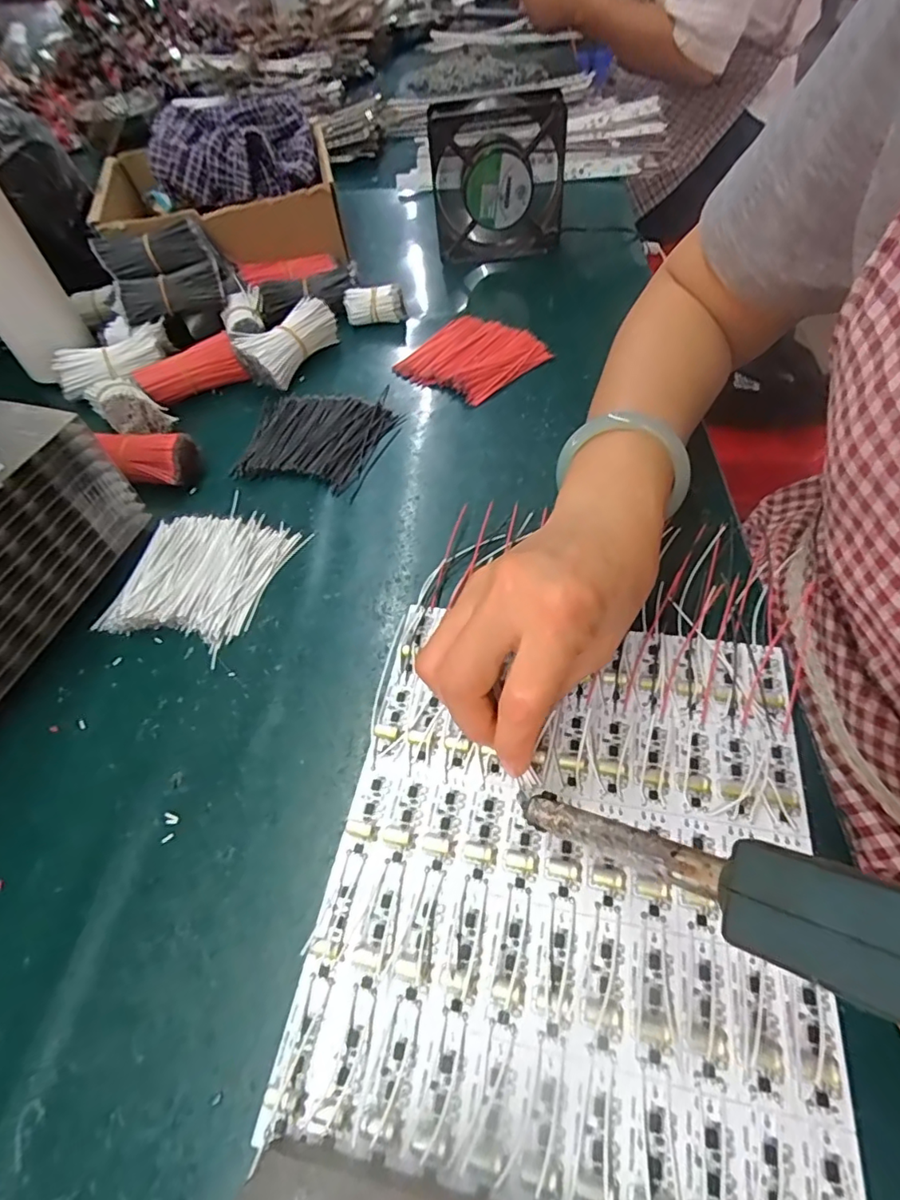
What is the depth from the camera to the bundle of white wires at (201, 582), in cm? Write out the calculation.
Edge pixels: (92, 630), (310, 536)
Real size across the view ≈ 14.8 cm
Size in pixels = √((310 - 92)² + (630 - 536)²) = 237 px
Focal length ≈ 550 px
Depth = focal length × real size / size in pixels = 550 × 14.8 / 237 = 34.3 cm
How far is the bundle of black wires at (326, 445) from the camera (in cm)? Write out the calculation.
Edge pixels: (234, 476), (399, 419)
Real size across the view ≈ 13.1 cm
Size in pixels = √((399 - 234)² + (476 - 419)²) = 175 px
Depth = focal length × real size / size in pixels = 550 × 13.1 / 175 = 41.2 cm
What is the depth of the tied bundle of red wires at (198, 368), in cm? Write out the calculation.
Edge pixels: (147, 395), (236, 354)
Real size across the view ≈ 8.1 cm
Size in pixels = √((236 - 147)² + (395 - 354)²) = 98 px
Depth = focal length × real size / size in pixels = 550 × 8.1 / 98 = 45.5 cm
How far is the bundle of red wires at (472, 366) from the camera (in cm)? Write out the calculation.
Edge pixels: (394, 372), (551, 353)
Real size across the view ≈ 13.1 cm
Size in pixels = √((551 - 394)² + (372 - 353)²) = 158 px
Depth = focal length × real size / size in pixels = 550 × 13.1 / 158 = 45.6 cm
